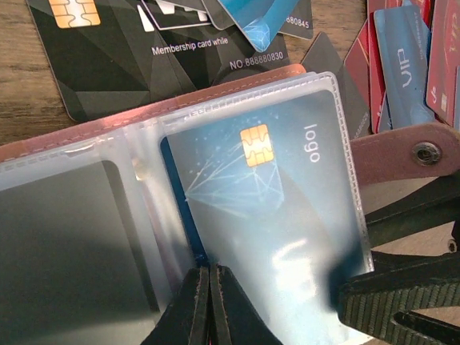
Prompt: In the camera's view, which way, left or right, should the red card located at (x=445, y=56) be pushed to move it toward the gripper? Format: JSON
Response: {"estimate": "left"}

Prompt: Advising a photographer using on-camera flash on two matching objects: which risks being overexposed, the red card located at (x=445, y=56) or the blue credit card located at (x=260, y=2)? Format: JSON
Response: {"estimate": "the blue credit card"}

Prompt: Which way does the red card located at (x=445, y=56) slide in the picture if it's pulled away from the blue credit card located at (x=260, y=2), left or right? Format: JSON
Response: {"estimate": "right"}

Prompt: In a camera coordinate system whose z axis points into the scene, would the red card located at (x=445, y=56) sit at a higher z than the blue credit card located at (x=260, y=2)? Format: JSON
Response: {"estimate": "yes"}

